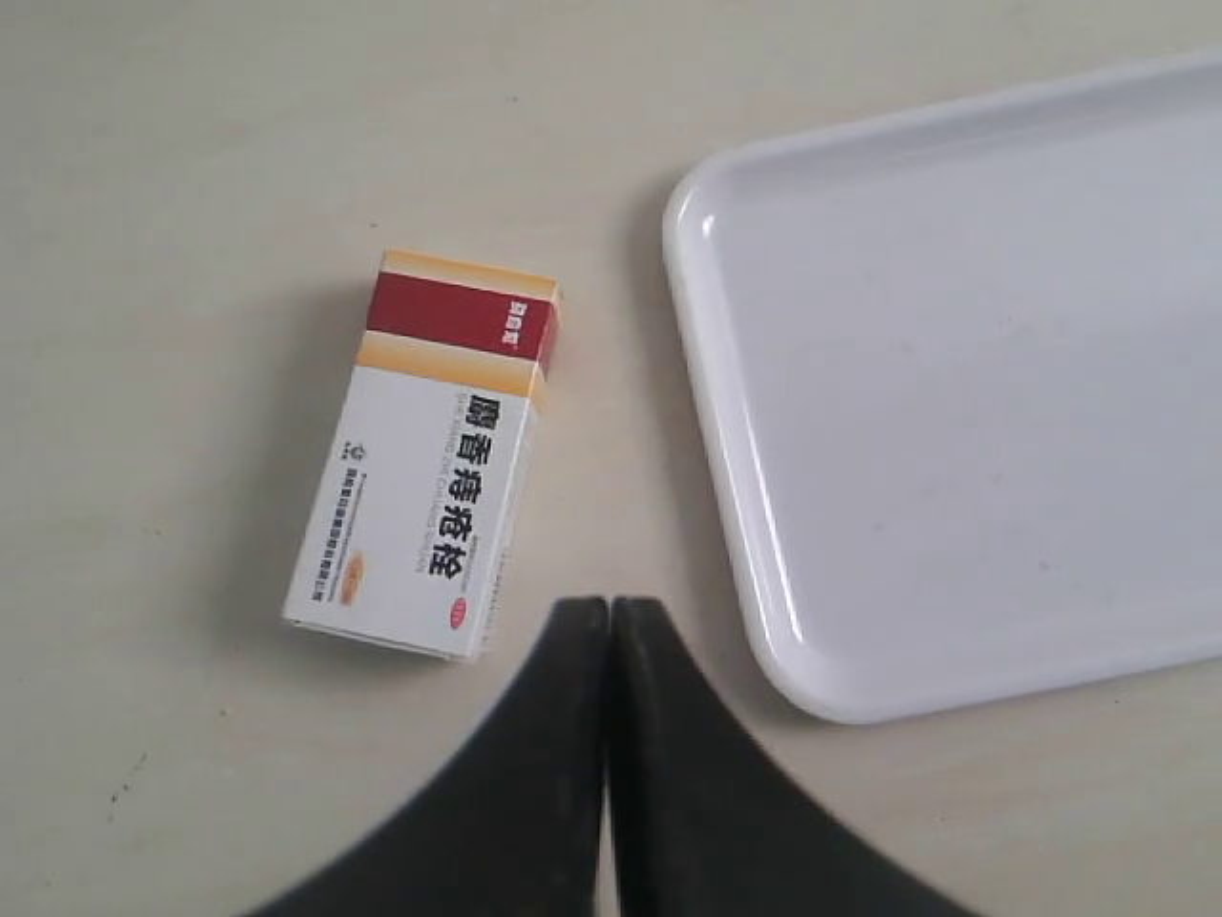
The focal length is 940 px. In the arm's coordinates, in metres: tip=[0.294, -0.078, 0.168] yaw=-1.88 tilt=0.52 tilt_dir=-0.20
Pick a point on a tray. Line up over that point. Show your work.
Tray: at (948, 306)
Spot straight below the gripper: (648, 607)
Error right in the picture ≈ 0.103 m
Error up in the picture ≈ 0.102 m
Picture right, in the arm's axes = (cos(yaw), sin(yaw)) = (cos(-1.88), sin(-1.88)) = (-0.304, -0.953)
Picture up, in the arm's axes = (-sin(yaw), cos(yaw)) = (0.953, -0.304)
Move = error right × picture right + error up × picture up = 0.103 × (-0.304, -0.953) + 0.102 × (0.953, -0.304) = (0.066, -0.129) m
Goal = tip + move = (0.294, -0.078) + (0.066, -0.129) = (0.360, -0.207) m
Length of the move = √(0.066² + (-0.129)²) = 0.145 m
Lined up before moving (within 0.02 m)? 0.145 ≥ 0.02, so no
